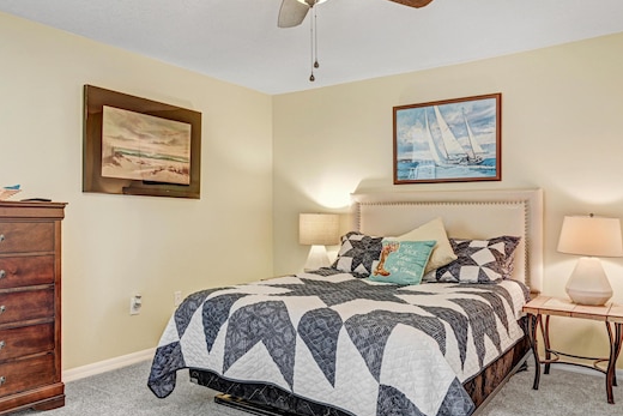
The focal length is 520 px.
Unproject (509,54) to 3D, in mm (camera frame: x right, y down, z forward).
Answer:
(1485, -1152, 4007)

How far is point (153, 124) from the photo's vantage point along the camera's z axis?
3.97m

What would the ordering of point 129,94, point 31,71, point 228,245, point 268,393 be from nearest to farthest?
point 268,393, point 31,71, point 129,94, point 228,245

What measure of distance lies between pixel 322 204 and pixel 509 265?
71.3 inches

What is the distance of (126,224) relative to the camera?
3.80 meters

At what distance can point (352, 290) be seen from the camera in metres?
3.20

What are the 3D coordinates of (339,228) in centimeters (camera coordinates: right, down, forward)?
(25, 18, 476)

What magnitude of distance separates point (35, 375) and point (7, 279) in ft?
1.84

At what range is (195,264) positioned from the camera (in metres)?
4.41

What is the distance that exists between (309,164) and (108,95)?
6.63 ft

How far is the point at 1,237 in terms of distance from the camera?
266cm

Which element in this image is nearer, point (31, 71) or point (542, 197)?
point (31, 71)

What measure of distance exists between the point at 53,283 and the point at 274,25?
6.78ft

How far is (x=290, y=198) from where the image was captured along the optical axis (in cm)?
516

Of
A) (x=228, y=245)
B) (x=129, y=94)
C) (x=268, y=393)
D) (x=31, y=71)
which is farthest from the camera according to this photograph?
(x=228, y=245)

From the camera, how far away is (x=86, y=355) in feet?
11.5

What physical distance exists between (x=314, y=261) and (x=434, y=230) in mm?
1182

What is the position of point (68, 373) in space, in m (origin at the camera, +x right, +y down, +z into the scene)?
(-1.60, 1.09, 3.37)

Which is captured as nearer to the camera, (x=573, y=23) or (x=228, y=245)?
(x=573, y=23)

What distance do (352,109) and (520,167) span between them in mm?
1541

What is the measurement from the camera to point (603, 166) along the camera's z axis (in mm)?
3666

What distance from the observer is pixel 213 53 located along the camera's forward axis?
12.7 ft
